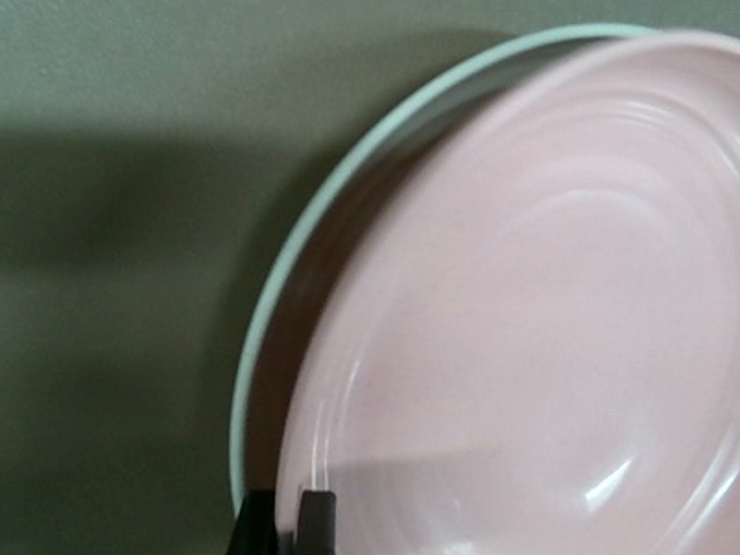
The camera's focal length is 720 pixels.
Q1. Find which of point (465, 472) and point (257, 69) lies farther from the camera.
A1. point (465, 472)

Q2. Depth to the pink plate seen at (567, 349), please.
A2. Somewhere near 192 mm.

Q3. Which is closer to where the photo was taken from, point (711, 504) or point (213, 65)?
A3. Should be point (213, 65).

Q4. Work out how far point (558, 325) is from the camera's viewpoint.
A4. 189 mm, roughly.

